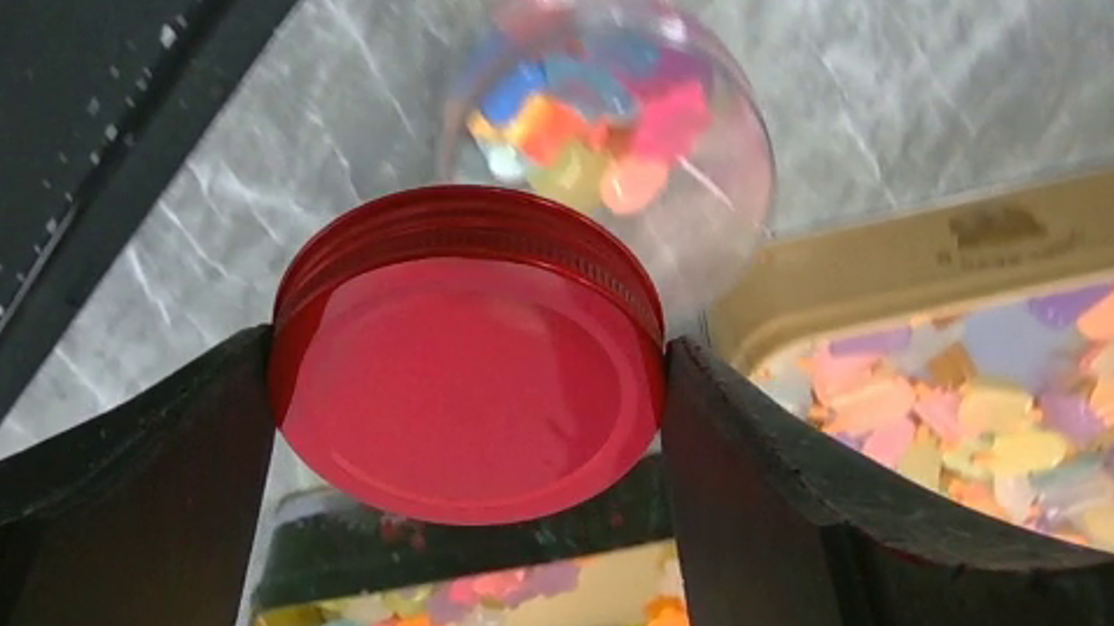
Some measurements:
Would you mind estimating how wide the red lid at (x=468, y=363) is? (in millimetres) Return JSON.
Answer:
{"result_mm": 58}
